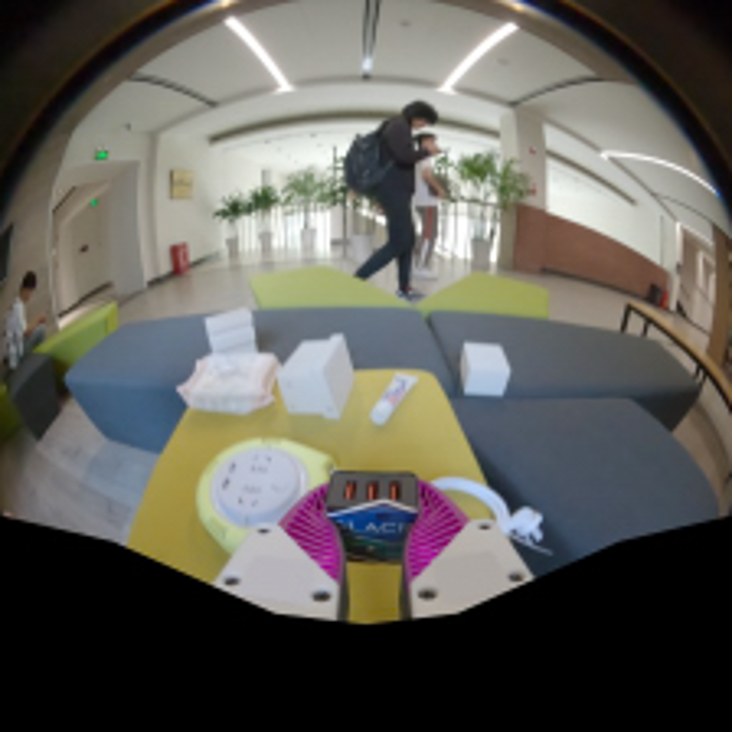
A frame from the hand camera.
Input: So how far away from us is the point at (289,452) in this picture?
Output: About 280 mm.
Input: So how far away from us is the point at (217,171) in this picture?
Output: About 4351 mm.
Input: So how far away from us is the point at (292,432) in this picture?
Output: About 363 mm.
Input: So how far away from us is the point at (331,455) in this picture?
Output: About 330 mm.
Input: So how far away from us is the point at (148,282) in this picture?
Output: About 3356 mm.
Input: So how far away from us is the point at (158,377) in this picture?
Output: About 564 mm.
